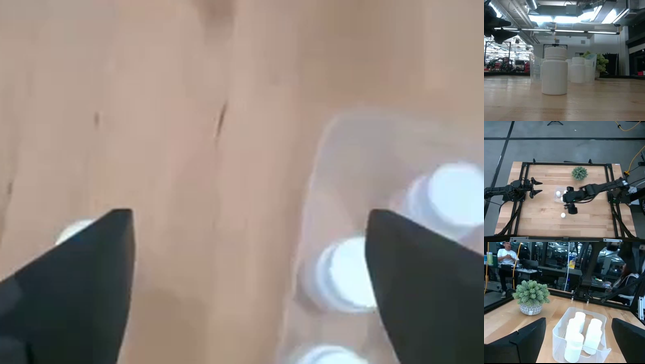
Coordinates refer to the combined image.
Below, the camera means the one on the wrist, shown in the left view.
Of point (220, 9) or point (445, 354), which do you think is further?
point (220, 9)

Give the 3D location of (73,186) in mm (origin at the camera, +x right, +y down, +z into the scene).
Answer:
(-115, 3, 353)

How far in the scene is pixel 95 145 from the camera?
36.0 centimetres

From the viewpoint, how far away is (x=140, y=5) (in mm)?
389

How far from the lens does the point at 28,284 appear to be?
0.067 meters

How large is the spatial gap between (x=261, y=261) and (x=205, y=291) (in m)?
0.041

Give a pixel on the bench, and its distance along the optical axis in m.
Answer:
(163, 30), 0.385 m

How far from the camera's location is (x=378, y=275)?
0.328 feet

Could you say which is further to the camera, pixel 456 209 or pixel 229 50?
pixel 229 50

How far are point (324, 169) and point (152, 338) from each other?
0.160m

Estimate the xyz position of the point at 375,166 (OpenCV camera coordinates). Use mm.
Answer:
(92, -12, 375)

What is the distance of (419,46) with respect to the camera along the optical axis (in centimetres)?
39.9

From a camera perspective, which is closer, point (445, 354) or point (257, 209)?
point (445, 354)

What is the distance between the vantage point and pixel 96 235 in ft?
0.274

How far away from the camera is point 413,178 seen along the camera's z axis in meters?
0.375

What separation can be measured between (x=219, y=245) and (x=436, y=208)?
13.5 cm

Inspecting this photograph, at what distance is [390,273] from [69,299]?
5.6 centimetres

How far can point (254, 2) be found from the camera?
397 mm
